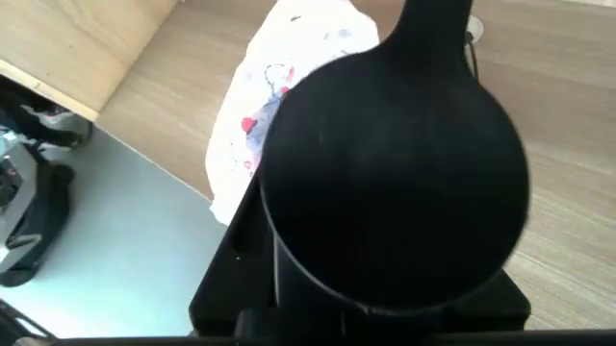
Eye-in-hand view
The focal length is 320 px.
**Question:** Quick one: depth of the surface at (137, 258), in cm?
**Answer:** The camera is 137.6 cm from the surface at (137, 258).

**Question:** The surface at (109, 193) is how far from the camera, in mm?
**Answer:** Around 1544 mm.

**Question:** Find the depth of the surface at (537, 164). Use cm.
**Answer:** That's 38.0 cm.

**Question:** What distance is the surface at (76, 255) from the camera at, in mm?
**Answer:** The camera is 1486 mm from the surface at (76, 255).

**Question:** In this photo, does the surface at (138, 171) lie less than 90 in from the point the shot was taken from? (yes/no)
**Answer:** Yes

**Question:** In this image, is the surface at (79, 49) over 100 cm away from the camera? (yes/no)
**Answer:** No

